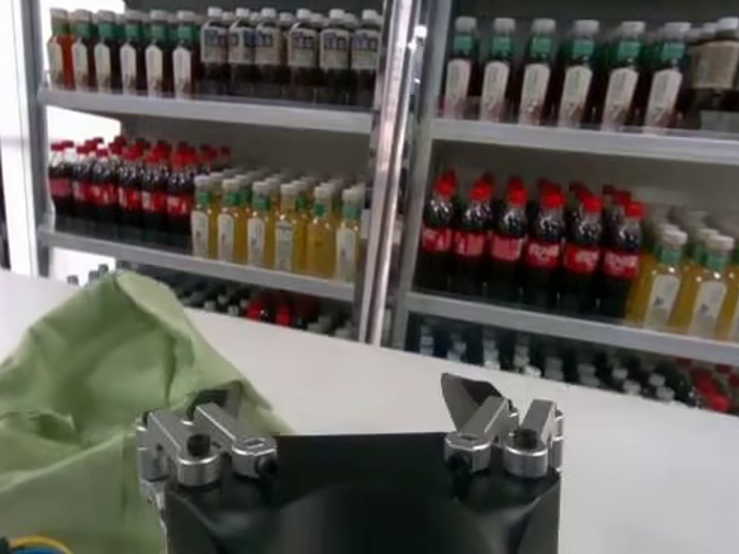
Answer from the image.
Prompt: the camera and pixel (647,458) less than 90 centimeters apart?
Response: yes

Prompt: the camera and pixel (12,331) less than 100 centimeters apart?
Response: yes

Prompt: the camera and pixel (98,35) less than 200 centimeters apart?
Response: yes

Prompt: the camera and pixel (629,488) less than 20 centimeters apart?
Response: no

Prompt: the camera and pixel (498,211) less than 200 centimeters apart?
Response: yes

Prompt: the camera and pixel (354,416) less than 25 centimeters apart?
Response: no

